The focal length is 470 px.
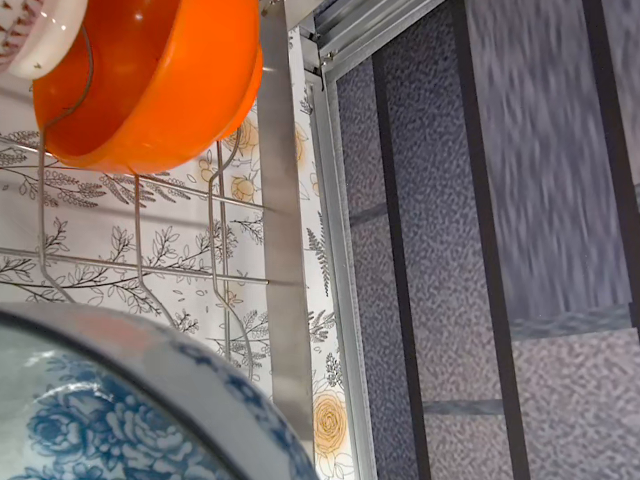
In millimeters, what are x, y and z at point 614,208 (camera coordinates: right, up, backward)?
(190, 17, -302)

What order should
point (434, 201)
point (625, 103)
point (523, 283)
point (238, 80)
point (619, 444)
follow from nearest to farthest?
point (238, 80)
point (619, 444)
point (625, 103)
point (523, 283)
point (434, 201)

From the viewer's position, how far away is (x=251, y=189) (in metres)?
0.33

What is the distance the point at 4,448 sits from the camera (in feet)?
0.36

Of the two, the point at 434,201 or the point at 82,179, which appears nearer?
the point at 82,179

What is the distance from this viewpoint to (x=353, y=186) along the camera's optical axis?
0.47 m

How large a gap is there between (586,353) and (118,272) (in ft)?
0.97

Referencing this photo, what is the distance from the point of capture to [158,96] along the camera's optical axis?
165mm

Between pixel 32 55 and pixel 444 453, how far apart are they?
35.9 centimetres

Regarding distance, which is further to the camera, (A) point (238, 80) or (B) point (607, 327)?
(B) point (607, 327)

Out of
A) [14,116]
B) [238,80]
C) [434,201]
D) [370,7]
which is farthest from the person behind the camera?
[370,7]

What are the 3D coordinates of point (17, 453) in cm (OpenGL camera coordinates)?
(-7.4, -4.9, -11.0)

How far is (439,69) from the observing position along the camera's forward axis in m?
0.41

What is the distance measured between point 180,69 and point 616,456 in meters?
0.32

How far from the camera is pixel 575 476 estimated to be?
29.7 cm

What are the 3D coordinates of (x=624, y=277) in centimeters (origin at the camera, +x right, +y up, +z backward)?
(19.4, -2.4, -29.2)

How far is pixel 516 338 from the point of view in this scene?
0.34 metres

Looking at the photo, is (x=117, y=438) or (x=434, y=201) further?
(x=434, y=201)

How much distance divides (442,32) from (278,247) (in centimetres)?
25.1

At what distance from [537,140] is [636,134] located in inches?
2.41

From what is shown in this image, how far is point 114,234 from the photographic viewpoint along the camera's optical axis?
0.821ft

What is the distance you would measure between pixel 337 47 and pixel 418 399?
0.31 metres

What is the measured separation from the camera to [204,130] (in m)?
0.19
